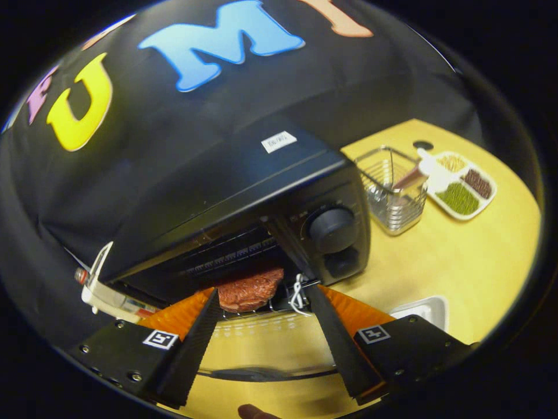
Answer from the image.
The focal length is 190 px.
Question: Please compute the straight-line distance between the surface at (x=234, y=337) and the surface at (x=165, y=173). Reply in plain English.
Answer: About 0.422 m.

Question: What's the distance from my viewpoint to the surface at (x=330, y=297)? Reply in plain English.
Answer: 0.119 m from the camera.

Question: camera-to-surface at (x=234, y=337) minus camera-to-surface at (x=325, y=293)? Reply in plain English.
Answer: 0.088 m behind.

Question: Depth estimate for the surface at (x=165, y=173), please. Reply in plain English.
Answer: It's about 0.382 m away.

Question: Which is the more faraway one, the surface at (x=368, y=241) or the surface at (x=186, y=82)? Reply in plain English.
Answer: The surface at (x=186, y=82).

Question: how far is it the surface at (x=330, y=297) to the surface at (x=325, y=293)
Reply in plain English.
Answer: About 0.007 m.

